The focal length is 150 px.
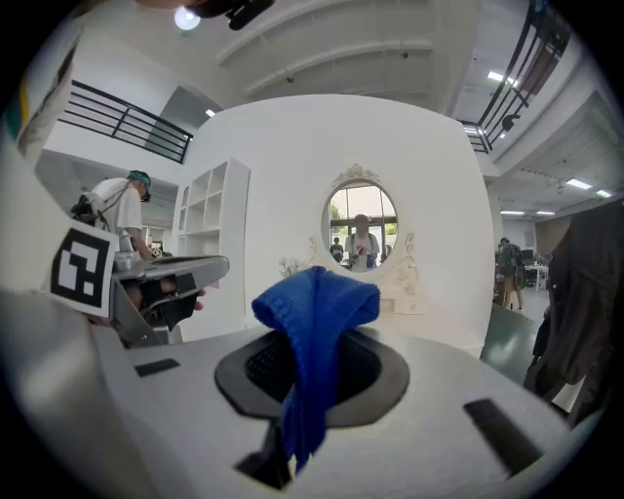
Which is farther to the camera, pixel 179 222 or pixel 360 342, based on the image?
pixel 179 222

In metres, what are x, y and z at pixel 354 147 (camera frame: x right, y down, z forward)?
(0.289, -0.678, 0.894)

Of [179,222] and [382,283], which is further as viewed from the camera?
[179,222]

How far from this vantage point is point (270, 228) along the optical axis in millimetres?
1130

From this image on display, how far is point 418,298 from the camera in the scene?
597 mm

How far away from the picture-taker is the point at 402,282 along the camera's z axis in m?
0.729

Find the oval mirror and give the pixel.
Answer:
(361,226)

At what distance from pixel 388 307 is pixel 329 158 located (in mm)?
1029

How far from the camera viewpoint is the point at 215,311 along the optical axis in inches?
37.88

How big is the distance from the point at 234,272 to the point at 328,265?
81.0 centimetres

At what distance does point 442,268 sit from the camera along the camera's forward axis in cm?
65.9

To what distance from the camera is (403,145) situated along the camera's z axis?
2.534ft

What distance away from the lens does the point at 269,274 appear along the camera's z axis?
1108mm

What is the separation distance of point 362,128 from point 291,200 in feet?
2.517

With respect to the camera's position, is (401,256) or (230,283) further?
(230,283)

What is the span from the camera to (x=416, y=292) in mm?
679

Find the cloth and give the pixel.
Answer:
(314,326)

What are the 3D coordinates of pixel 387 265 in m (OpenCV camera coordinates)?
(0.422, 0.118, 0.772)

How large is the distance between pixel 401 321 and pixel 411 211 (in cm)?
61.7
